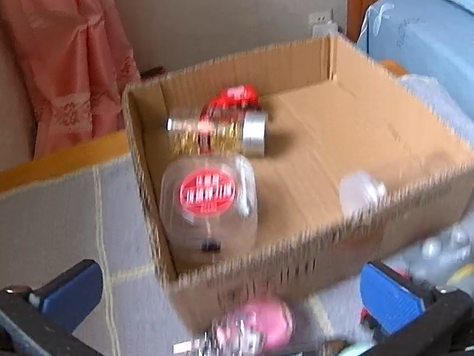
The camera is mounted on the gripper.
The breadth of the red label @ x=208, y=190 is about 4 cm.
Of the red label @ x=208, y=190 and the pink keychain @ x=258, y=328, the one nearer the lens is the pink keychain.
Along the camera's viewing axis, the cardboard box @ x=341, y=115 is 43 cm out.
